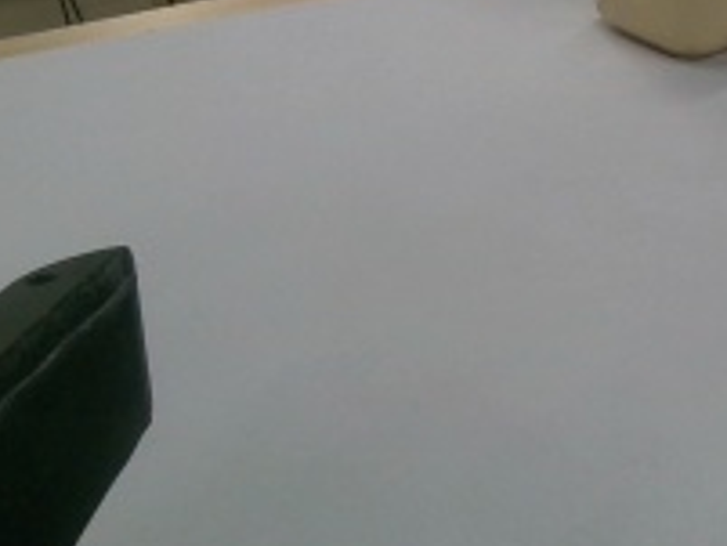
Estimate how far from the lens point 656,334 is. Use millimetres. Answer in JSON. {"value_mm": 231}
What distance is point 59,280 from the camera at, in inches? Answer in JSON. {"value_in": 3.4}
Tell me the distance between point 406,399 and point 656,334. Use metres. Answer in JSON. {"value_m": 0.079}
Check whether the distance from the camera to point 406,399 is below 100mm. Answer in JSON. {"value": false}
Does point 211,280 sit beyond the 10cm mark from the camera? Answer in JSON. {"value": true}
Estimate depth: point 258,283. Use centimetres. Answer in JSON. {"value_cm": 26.1}
